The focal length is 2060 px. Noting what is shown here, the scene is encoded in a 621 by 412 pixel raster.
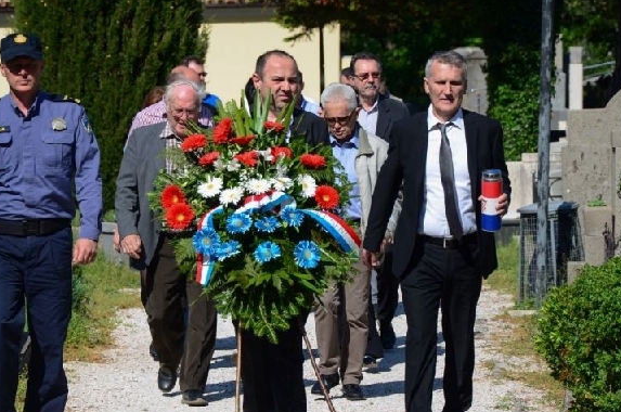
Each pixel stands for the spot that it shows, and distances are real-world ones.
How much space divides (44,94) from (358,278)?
3248mm

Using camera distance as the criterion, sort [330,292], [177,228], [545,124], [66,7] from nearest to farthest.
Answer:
[177,228] < [330,292] < [545,124] < [66,7]

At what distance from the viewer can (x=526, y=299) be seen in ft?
62.2

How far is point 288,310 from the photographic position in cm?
1054

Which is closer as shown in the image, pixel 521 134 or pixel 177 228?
pixel 177 228

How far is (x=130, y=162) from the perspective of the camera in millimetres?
13336

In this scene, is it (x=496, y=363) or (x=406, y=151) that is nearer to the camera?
(x=406, y=151)

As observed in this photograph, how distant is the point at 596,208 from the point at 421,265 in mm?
7119

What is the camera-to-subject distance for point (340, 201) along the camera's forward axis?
1067 centimetres

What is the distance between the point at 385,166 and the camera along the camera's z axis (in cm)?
1121

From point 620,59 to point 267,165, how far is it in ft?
88.4

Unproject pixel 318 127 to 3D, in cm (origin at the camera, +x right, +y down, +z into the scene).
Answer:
(5, -47, 1234)

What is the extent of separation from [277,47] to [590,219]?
35.3m

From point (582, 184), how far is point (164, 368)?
8.76 meters

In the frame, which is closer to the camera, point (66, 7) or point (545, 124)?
point (545, 124)

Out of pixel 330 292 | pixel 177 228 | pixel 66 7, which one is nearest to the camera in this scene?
pixel 177 228

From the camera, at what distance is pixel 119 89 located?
29.5 meters

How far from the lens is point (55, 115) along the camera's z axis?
11.0m

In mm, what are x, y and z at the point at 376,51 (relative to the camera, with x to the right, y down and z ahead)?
(1954, -4566, 61061)

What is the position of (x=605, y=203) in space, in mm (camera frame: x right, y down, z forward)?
(2874, -26, 20151)

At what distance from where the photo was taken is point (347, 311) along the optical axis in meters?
13.7

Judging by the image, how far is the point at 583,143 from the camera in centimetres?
2163

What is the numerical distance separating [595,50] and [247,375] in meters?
52.3
